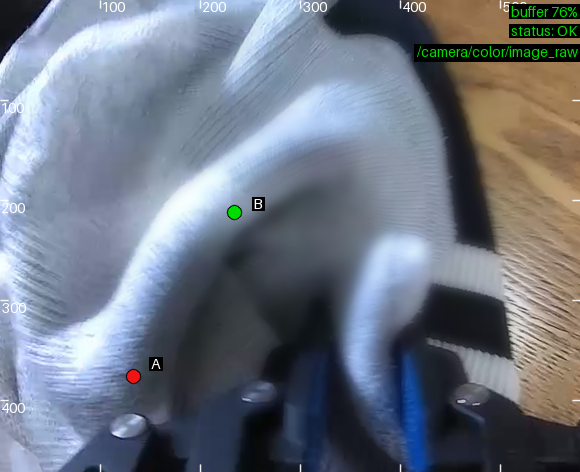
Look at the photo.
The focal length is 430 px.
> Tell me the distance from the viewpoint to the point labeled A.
109 millimeters
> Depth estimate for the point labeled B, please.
110 millimeters
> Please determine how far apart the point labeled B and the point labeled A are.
54 millimeters
